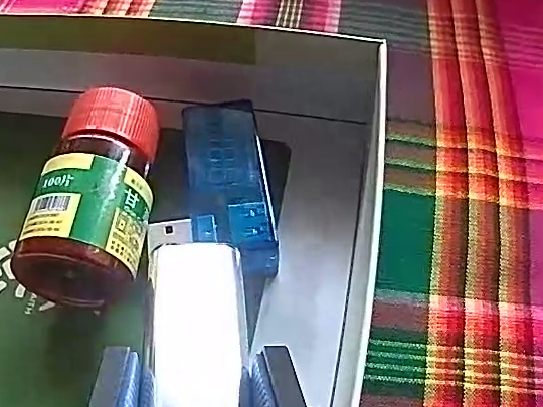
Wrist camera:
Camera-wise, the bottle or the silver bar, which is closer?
silver bar
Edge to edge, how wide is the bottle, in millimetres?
31
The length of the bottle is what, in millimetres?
62
